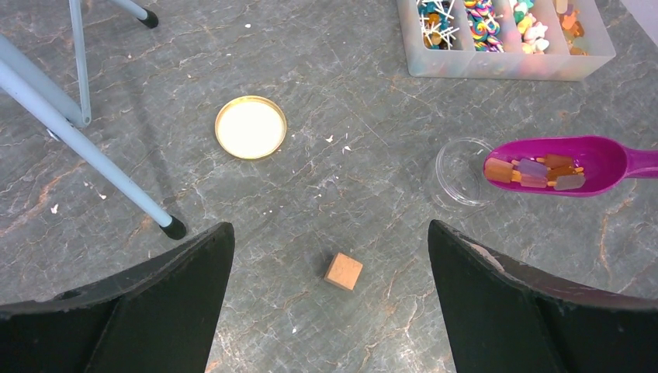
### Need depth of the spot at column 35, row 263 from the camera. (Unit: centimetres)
34

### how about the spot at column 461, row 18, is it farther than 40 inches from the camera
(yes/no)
no

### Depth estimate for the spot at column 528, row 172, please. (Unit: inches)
14

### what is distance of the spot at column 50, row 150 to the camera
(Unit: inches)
15

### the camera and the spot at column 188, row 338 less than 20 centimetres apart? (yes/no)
yes

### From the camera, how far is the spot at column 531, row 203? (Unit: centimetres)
44

